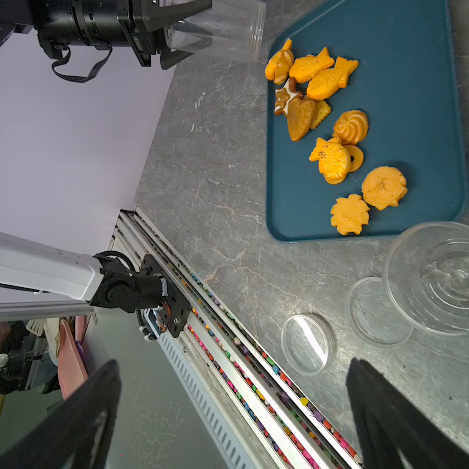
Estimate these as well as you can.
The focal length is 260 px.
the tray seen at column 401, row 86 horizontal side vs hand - right
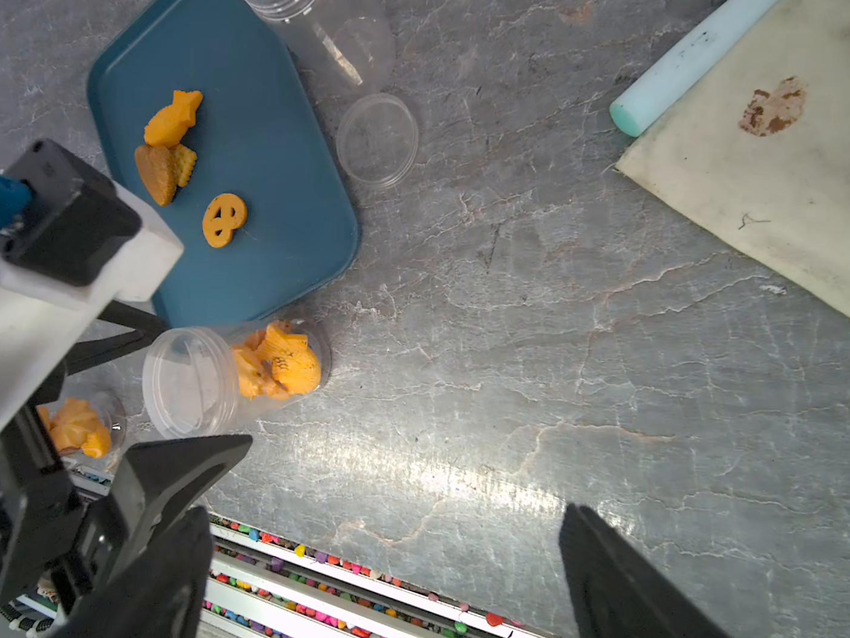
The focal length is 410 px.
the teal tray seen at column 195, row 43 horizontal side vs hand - left
